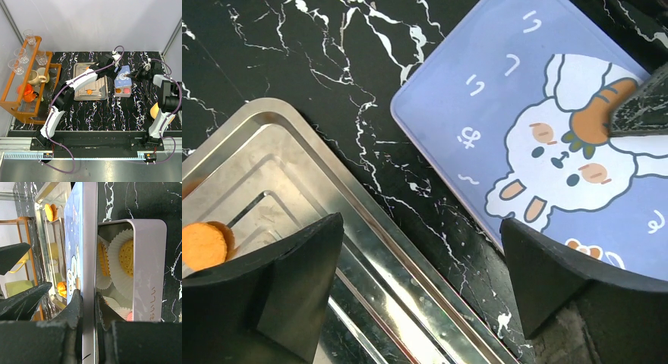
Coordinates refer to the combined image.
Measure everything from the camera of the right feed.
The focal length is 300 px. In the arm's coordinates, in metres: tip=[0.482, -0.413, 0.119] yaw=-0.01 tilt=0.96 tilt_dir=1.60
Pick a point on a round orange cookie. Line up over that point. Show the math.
Round orange cookie: pixel (205, 244)
Where the gripper would land: (430, 219)
Offset right in the image ≈ -0.193 m
Offset up in the image ≈ -0.025 m
Image right, in the arm's axes = (cos(yaw), sin(yaw)) = (cos(-0.01), sin(-0.01)) = (1.000, -0.010)
Image up, in the arm's axes = (-sin(yaw), cos(yaw)) = (0.010, 1.000)
Move = offset right × image right + offset up × image up = -0.193 × (1.000, -0.010) + (-0.025) × (0.010, 1.000) = (-0.193, -0.023) m
Goal = tip + move = (0.482, -0.413) + (-0.193, -0.023) = (0.289, -0.436) m
Length of the move = √((-0.193)² + (-0.023)²) = 0.194 m
Lined up before moving (within 0.02 m)? 0.194 ≥ 0.02, so no
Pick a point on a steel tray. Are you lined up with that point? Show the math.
Steel tray: pixel (295, 182)
Where the gripper would land: (430, 219)
Offset right in the image ≈ -0.117 m
Offset up in the image ≈ 0.030 m
Image right, in the arm's axes = (cos(yaw), sin(yaw)) = (cos(-0.01), sin(-0.01)) = (1.000, -0.010)
Image up, in the arm's axes = (-sin(yaw), cos(yaw)) = (0.010, 1.000)
Move = offset right × image right + offset up × image up = -0.117 × (1.000, -0.010) + 0.030 × (0.010, 1.000) = (-0.117, 0.031) m
Goal = tip + move = (0.482, -0.413) + (-0.117, 0.031) = (0.365, -0.382) m
Length of the move = √((-0.117)² + 0.031²) = 0.121 m
Lined up (within 0.02 m)? 0.121 ≥ 0.02, so no
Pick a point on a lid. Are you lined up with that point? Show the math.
Lid: pixel (539, 136)
Where the gripper would land: (430, 219)
Offset right in the image ≈ 0.064 m
Offset up in the image ≈ 0.049 m
Image right, in the arm's axes = (cos(yaw), sin(yaw)) = (cos(-0.01), sin(-0.01)) = (1.000, -0.010)
Image up, in the arm's axes = (-sin(yaw), cos(yaw)) = (0.010, 1.000)
Move = offset right × image right + offset up × image up = 0.064 × (1.000, -0.010) + 0.049 × (0.010, 1.000) = (0.064, 0.048) m
Goal = tip + move = (0.482, -0.413) + (0.064, 0.048) = (0.546, -0.365) m
Length of the move = √(0.064² + 0.048²) = 0.080 m
Lined up (within 0.02 m)? 0.080 ≥ 0.02, so no
